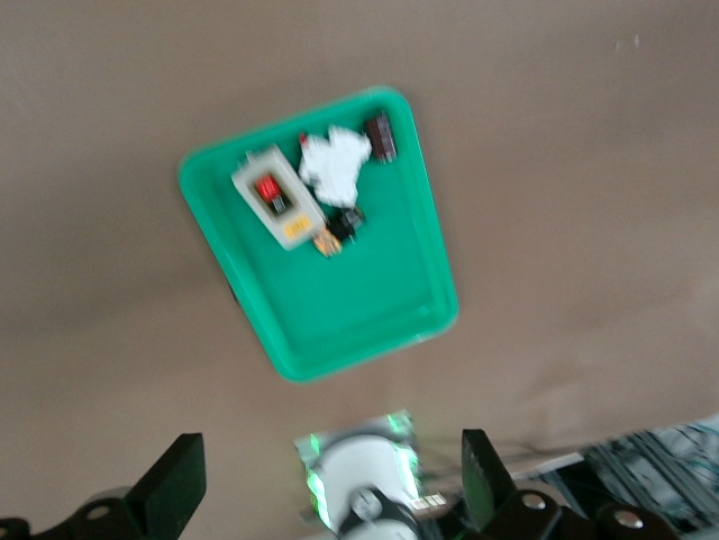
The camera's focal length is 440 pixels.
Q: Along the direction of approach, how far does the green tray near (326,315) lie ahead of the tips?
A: 436 millimetres
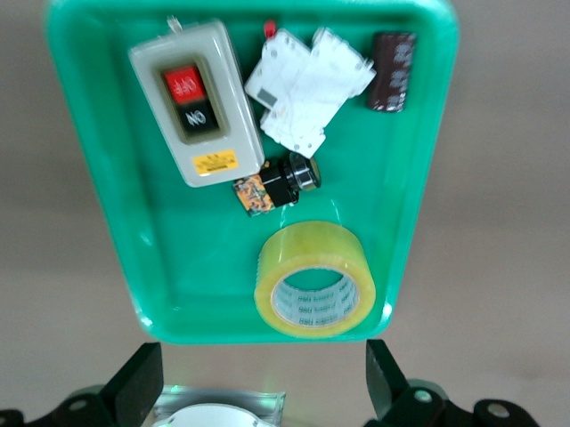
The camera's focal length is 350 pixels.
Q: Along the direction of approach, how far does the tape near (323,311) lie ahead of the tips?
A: 186 millimetres
